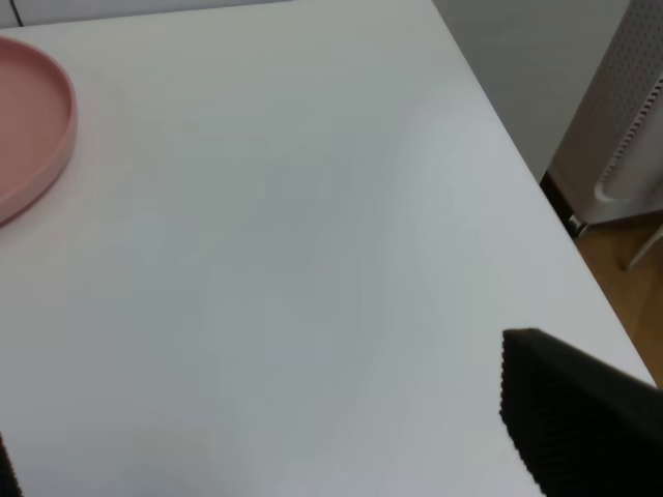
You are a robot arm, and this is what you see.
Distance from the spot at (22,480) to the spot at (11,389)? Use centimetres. 5.0 cm.
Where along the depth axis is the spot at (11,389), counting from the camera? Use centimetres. 32.5 cm.
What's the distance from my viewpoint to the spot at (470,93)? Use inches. 19.7 in.
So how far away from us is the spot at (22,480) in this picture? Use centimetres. 29.7 cm.
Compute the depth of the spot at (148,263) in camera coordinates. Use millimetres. 380 mm.
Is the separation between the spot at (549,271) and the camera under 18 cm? No.
